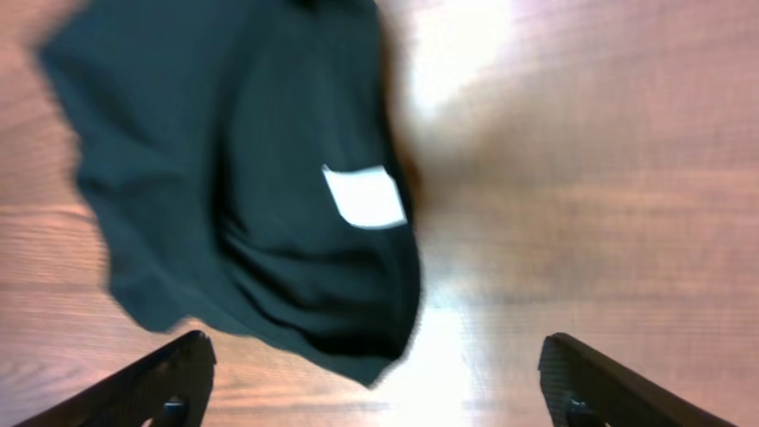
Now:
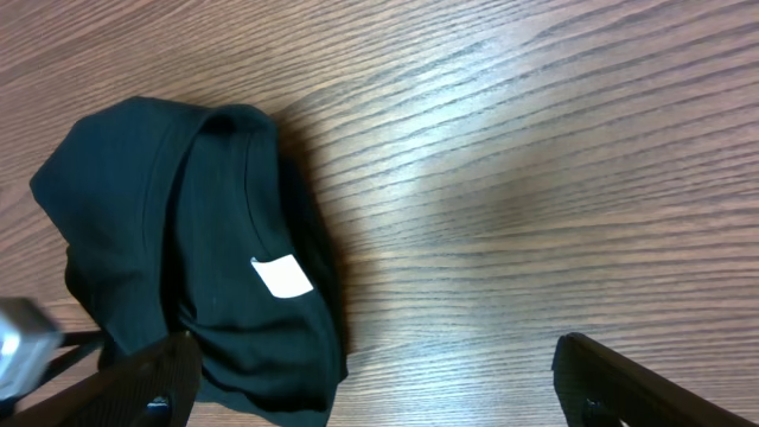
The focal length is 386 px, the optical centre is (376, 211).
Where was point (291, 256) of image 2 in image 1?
[381, 169]
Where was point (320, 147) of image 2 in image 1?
[400, 45]
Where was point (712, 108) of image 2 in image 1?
out of view
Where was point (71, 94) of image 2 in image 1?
out of view
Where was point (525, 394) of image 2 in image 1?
hidden
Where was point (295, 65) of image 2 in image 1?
out of view
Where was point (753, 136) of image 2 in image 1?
out of view
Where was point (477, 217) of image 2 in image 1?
[577, 151]
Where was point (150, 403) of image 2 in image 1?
on the gripper
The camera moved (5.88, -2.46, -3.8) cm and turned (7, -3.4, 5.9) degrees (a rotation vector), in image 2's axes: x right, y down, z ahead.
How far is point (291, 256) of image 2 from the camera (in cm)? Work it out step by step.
In image 1: (381, 169)
Lens distortion: small
With the camera's turn undone = (381, 169) rotated by (-7, 3.4, -5.9) degrees = (402, 215)
Shift in x = 402 - 291 = 111 px
Pixels from centre = 402 - 376 = 26 px
Depth = (focal length * move right - pixels from centre * move ahead) / shift = (386 * 5.88 - 26 * (-3.8)) / 111 = (2269.68 - (-98.8)) / 111 = 2368.48 / 111 = 21.3 cm
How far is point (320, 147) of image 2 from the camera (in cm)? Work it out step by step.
In image 1: (400, 45)
Lens distortion: small
With the camera's turn undone = (400, 45) rotated by (-7, 3.4, -5.9) degrees = (407, 95)
Shift in x = 407 - 320 = 87 px
Pixels from centre = 407 - 376 = 31 px
Depth = (focal length * move right - pixels from centre * move ahead) / shift = (386 * 5.88 - 31 * (-3.8)) / 87 = (2269.68 - (-117.8)) / 87 = 2387.48 / 87 = 27.4 cm
